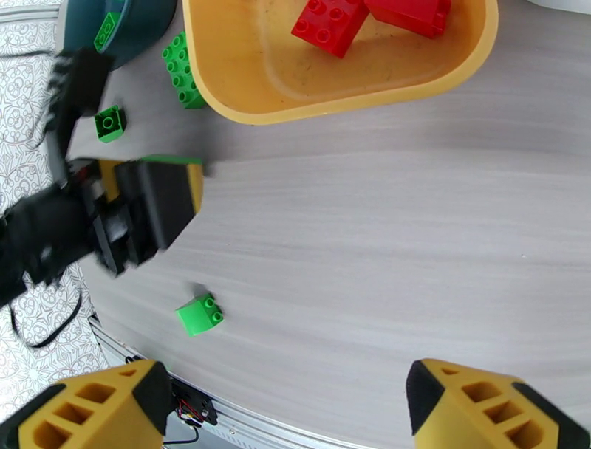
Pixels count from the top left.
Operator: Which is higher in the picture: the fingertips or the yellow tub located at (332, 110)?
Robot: The yellow tub located at (332, 110).
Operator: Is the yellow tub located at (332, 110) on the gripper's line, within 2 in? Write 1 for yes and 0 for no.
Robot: 0
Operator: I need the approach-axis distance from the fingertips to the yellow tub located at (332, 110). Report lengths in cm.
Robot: 7.6 cm.
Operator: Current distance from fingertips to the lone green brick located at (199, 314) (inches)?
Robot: 8.9 in.
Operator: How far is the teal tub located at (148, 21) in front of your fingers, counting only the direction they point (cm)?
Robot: 19.4 cm.
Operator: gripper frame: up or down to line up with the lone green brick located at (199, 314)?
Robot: Down.
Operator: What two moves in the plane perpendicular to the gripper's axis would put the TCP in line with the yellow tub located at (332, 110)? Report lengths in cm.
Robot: Right 1.5 cm, up 7.1 cm.
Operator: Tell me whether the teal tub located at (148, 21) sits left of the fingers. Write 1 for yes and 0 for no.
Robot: 1
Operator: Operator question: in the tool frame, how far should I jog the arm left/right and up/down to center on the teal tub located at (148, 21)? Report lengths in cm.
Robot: Left 12.3 cm, up 14.9 cm.
